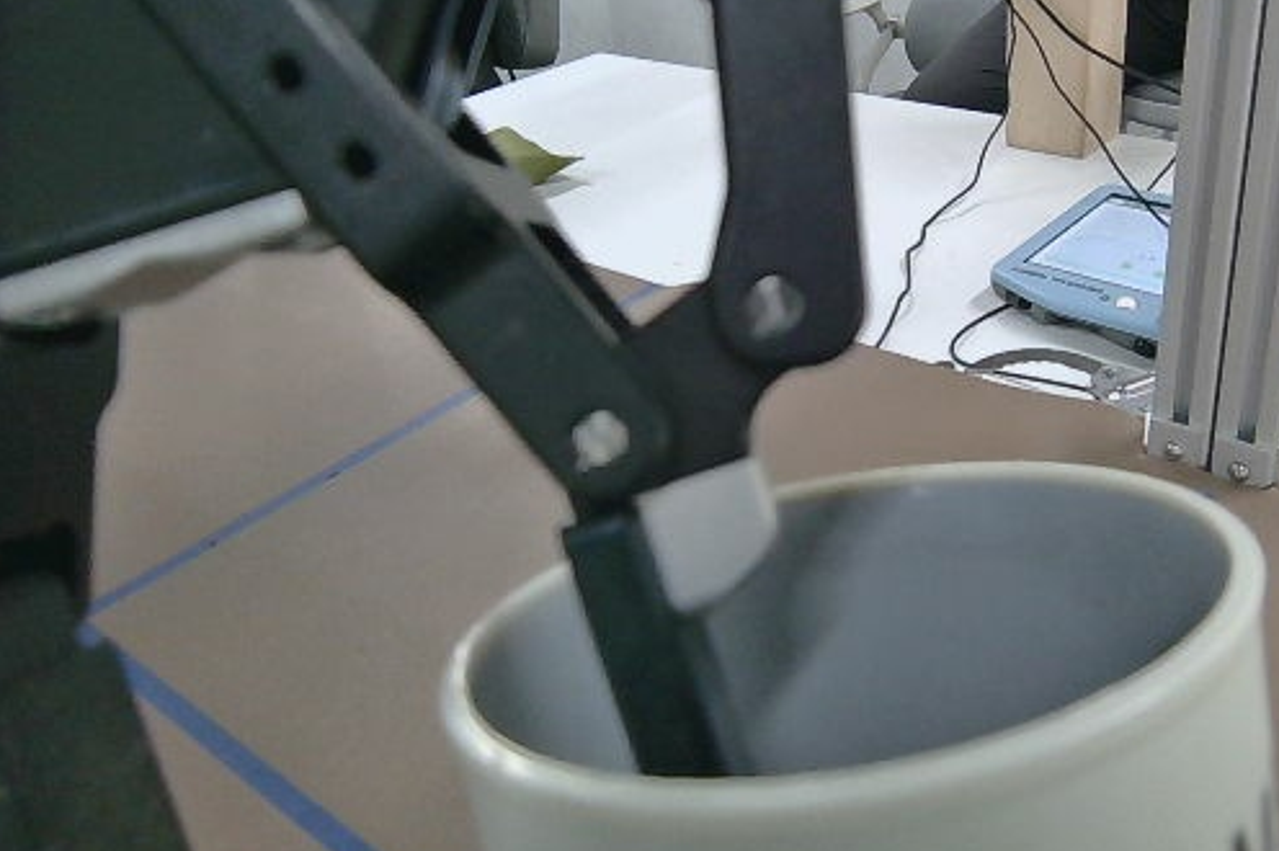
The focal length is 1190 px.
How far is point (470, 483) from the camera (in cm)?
62.5
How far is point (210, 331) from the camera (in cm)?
80.2
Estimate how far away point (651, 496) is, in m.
0.126
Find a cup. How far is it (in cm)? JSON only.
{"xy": [991, 664], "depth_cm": 16.1}
